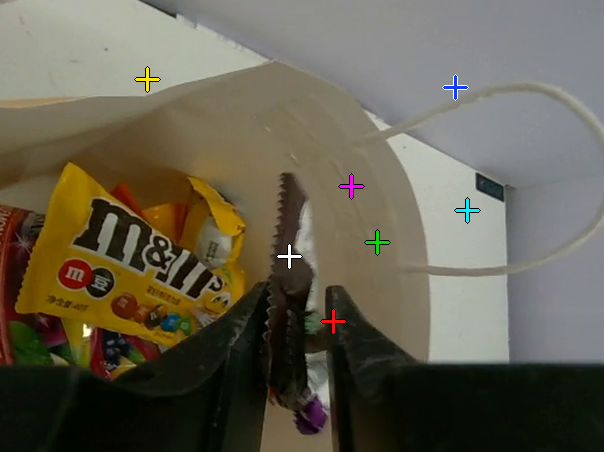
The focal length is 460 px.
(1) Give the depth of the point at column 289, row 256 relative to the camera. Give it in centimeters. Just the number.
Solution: 13.5
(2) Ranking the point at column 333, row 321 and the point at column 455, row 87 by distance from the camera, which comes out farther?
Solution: point at column 455, row 87
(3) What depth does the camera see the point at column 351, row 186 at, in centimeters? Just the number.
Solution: 23.6
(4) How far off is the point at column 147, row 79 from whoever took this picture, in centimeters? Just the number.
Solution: 42.8
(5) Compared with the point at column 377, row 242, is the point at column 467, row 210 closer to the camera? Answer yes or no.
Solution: No
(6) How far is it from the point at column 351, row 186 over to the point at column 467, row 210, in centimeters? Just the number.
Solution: 59.6
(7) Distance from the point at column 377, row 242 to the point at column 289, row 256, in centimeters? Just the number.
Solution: 11.2
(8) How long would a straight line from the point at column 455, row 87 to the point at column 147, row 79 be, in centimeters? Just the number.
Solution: 35.6
